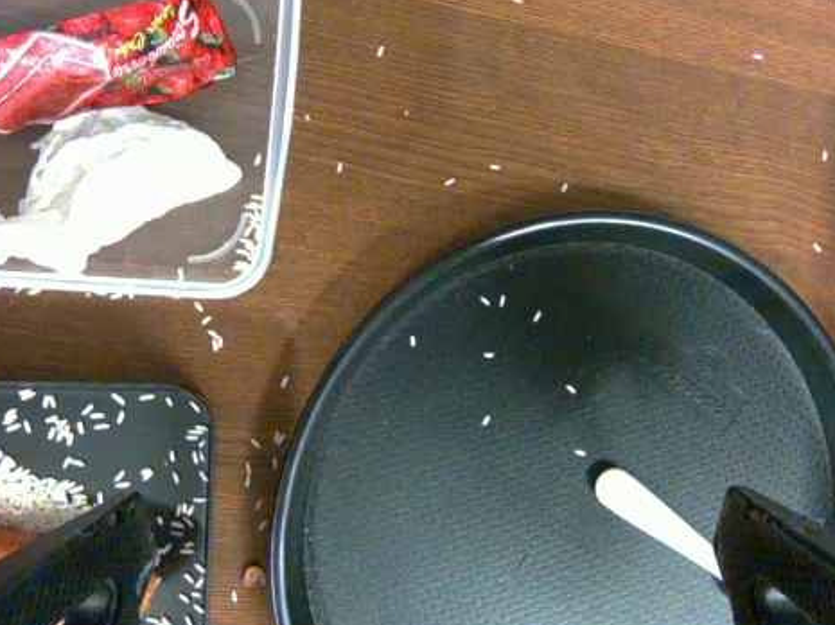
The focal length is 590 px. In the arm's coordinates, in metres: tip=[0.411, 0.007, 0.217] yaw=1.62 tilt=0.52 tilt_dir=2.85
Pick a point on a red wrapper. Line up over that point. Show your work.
Red wrapper: pixel (144, 52)
Where the gripper would land: (359, 389)
Error right in the picture ≈ -0.108 m
Error up in the picture ≈ 0.167 m
Picture right, in the arm's axes = (cos(yaw), sin(yaw)) = (cos(1.62), sin(1.62)) = (-0.049, 0.999)
Picture up, in the arm's axes = (-sin(yaw), cos(yaw)) = (-0.999, -0.049)
Move = error right · picture right + error up · picture up = -0.108 · (-0.049, 0.999) + 0.167 · (-0.999, -0.049) = (-0.162, -0.116) m
New position = tip + move = (0.411, 0.007) + (-0.162, -0.116) = (0.249, -0.109) m
Distance to move = √((-0.162)² + (-0.116)²) = 0.199 m
Already lined up (within 0.02 m)? 0.199 ≥ 0.02, so no
